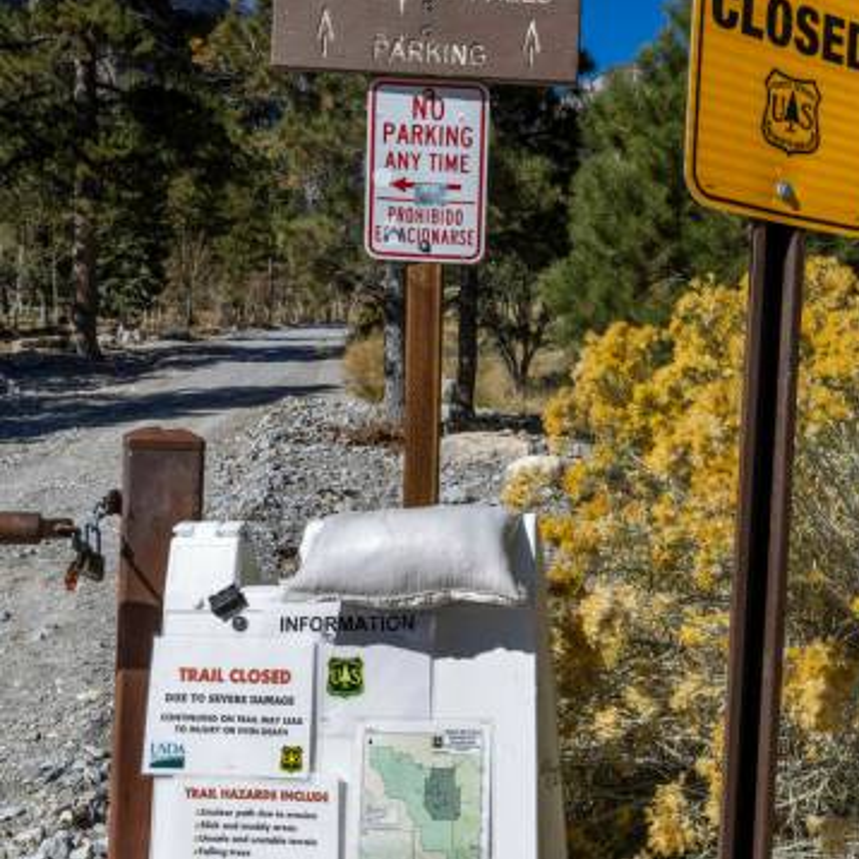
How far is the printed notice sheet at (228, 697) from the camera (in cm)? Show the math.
Opposite edges: (147, 705), (314, 705)
Actual size ≈ 27.7 cm
Size in pixels = 314 - 147 = 167 px
Focal length ≈ 1220 px
Distance = focal length · actual size / size in pixels = 1220 · 27.7 / 167 = 202.4 cm
